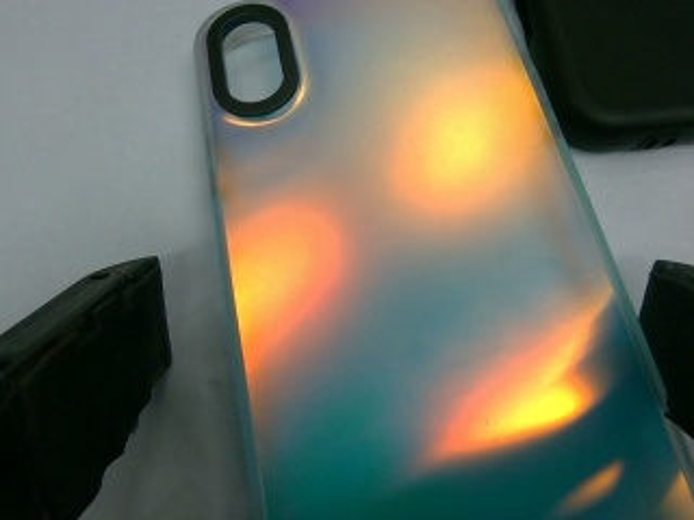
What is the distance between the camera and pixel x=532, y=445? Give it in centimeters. 7.6 cm.
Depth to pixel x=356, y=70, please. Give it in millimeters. 98 mm.
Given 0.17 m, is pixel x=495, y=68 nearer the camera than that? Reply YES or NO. YES.
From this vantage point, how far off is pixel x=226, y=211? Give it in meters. 0.090 m.
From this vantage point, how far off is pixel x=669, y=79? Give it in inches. 4.1 in.
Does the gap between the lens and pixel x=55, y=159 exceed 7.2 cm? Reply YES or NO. YES.
